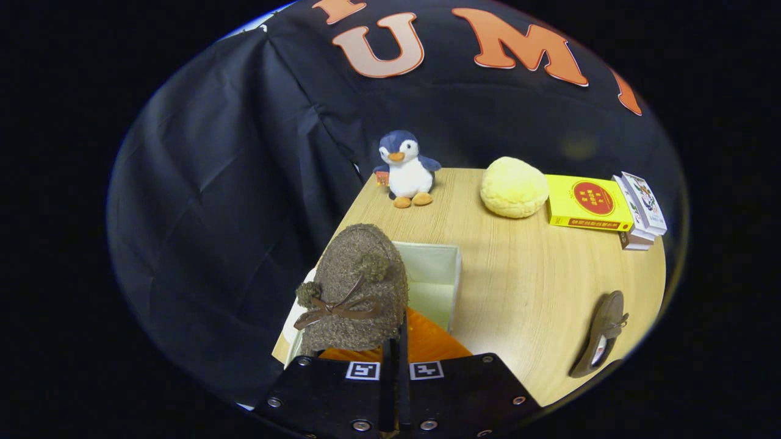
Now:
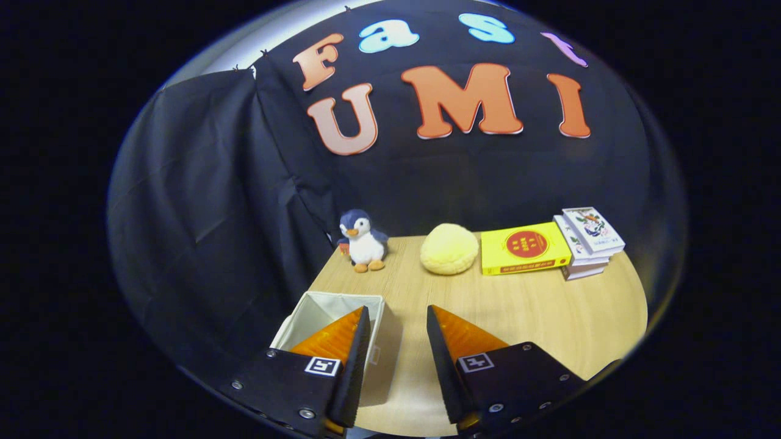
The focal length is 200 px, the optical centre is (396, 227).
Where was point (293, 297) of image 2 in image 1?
[318, 241]
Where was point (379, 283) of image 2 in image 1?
[427, 222]
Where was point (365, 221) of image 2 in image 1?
[413, 143]
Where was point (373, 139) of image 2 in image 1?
[418, 61]
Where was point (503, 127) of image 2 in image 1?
[569, 76]
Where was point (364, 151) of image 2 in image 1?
[406, 73]
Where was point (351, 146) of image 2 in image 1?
[389, 68]
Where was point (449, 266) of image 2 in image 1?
[518, 207]
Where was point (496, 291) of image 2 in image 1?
[563, 246]
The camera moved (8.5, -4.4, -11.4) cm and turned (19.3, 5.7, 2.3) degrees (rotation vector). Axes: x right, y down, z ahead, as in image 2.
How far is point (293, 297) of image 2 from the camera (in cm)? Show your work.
In image 1: (318, 241)
Lens distortion: too large to triangulate
Depth ≈ 97.7 cm
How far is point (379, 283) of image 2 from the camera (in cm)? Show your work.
In image 1: (427, 222)
Lens distortion: too large to triangulate
Depth ≈ 59.0 cm
